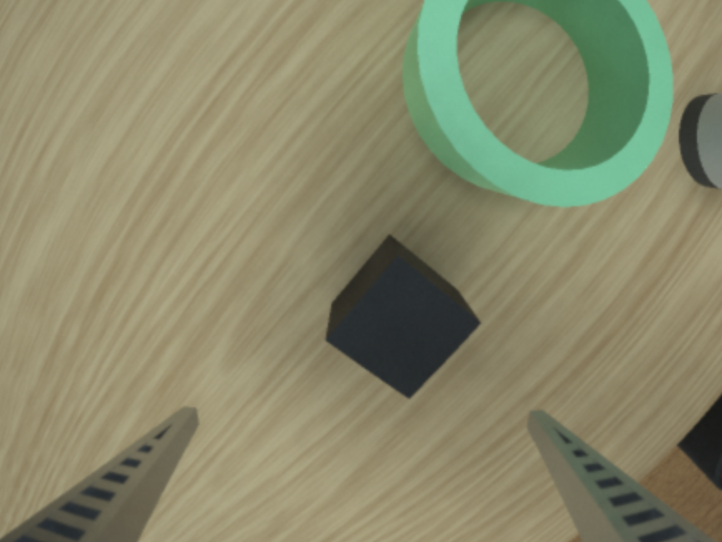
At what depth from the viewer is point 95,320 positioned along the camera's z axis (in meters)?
0.196

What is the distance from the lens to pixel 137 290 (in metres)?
0.192

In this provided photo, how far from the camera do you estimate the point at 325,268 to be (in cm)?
19.0

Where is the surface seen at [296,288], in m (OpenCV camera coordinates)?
(-0.029, 0.008, 0.192)

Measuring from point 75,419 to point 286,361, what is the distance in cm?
14.9

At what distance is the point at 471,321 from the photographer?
15.3 cm

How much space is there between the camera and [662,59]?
0.393 feet

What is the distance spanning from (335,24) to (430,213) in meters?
0.092

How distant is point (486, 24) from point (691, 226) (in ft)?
0.501

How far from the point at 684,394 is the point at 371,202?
0.233 meters

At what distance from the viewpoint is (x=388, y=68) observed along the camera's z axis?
0.167 meters

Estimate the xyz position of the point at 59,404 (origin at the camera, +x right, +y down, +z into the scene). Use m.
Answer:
(-0.186, 0.085, 0.212)

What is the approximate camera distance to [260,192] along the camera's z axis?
0.592ft

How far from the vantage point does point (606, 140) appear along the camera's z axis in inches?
5.69
